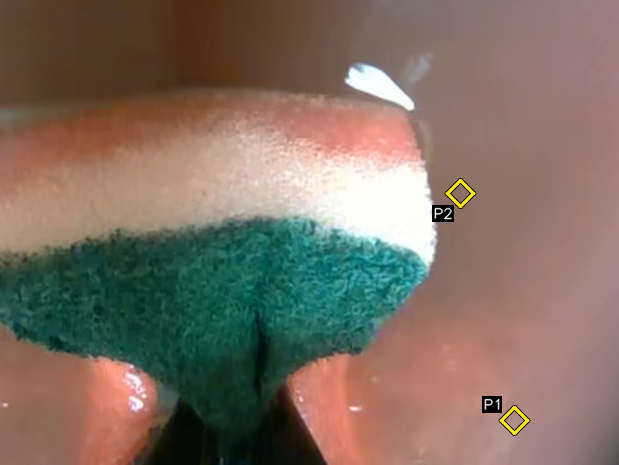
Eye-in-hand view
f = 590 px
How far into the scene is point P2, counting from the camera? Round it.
9 centimeters
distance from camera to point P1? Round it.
11 centimeters
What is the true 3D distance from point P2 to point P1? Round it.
5 centimeters
